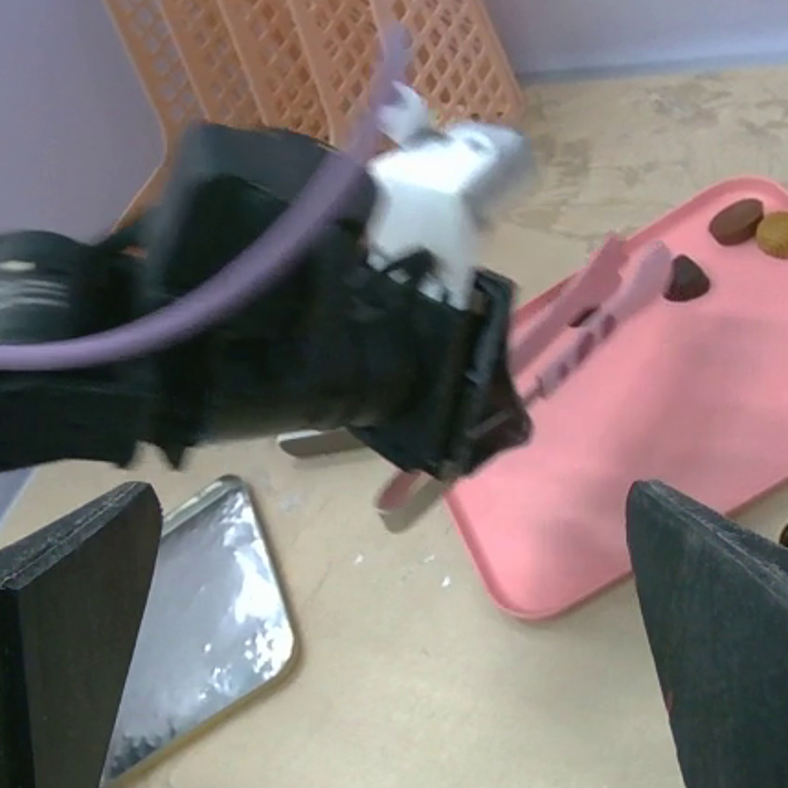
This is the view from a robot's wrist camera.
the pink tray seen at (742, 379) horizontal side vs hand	Right.
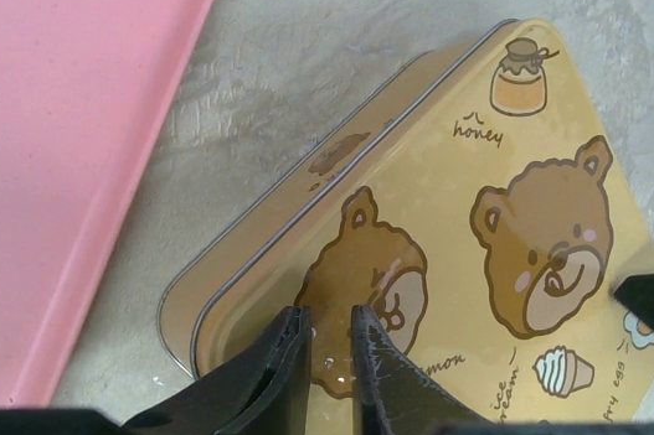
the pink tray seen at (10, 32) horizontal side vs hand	Left.
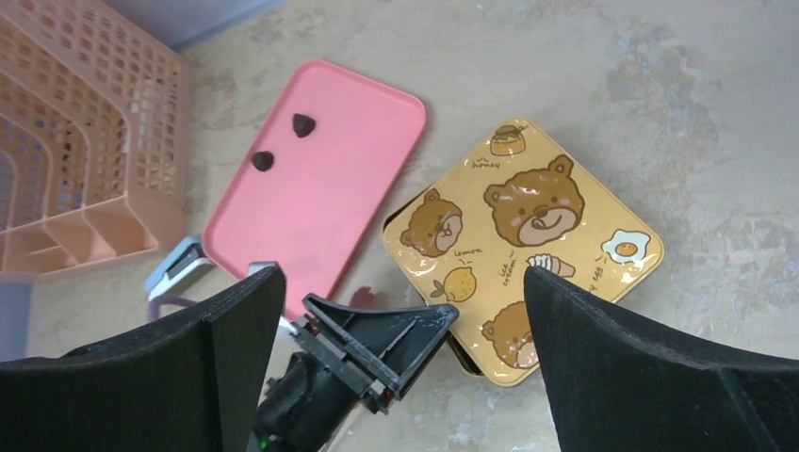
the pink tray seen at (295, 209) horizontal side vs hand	Left.
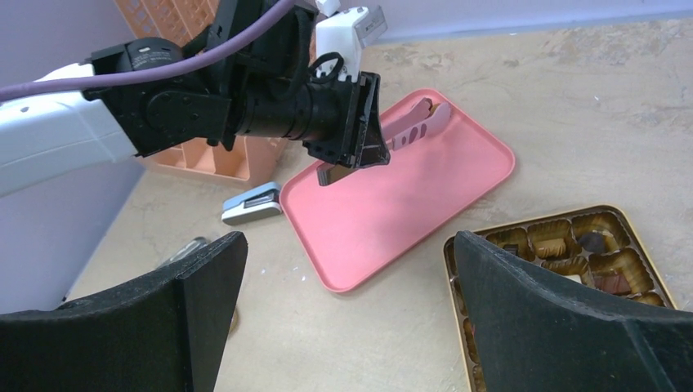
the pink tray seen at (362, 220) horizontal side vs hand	Right.
